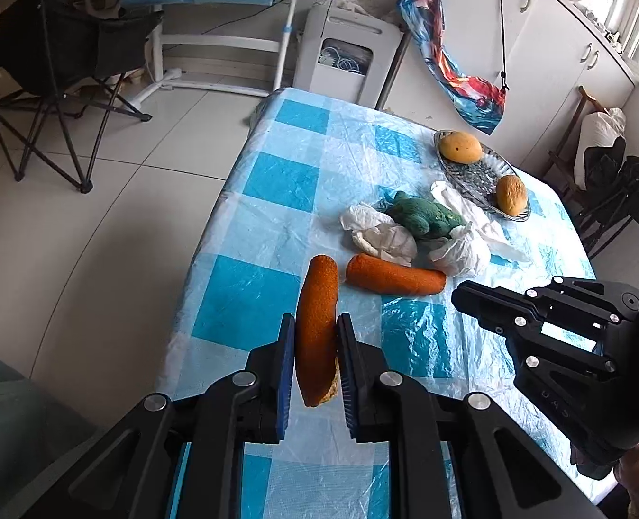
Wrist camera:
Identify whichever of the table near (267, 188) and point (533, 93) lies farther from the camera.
Point (533, 93)
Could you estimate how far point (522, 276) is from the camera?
245 mm
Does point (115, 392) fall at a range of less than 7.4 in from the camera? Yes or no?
No
